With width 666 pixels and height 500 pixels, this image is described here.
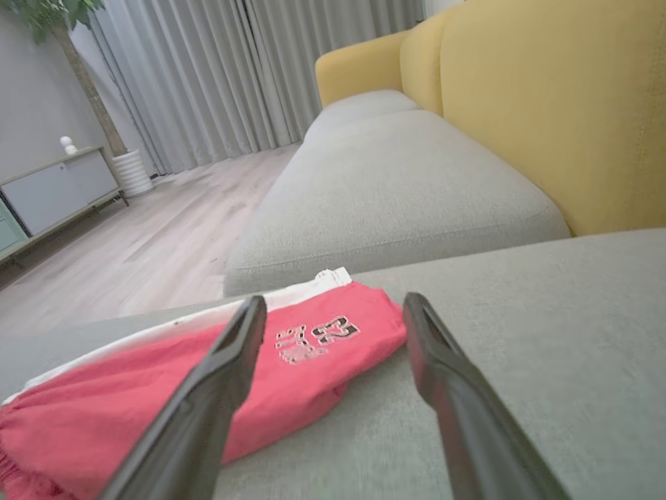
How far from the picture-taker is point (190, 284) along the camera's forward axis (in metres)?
1.298

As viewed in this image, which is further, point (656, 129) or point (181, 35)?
point (181, 35)

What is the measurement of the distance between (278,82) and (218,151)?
930 mm

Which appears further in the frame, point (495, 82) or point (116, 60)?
point (116, 60)

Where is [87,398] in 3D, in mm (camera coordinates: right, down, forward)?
(-162, 98, 214)

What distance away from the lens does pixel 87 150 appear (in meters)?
2.460

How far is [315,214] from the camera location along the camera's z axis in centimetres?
60.3

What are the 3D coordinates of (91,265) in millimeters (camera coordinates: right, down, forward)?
(-1256, 81, 1754)

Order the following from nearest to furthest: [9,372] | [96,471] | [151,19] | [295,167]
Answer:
1. [96,471]
2. [9,372]
3. [295,167]
4. [151,19]

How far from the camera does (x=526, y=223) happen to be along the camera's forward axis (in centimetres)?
49.0

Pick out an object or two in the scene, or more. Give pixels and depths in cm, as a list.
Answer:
- shorts [127,403]: 20.4 cm

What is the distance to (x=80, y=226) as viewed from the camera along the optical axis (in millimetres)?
2612

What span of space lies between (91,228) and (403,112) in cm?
234.8

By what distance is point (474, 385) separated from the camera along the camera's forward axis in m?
0.075

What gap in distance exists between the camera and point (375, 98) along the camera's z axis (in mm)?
2014

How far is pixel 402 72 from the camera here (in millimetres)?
2356

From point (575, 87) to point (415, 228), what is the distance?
0.939 feet

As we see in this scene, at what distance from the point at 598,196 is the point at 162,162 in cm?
401.8
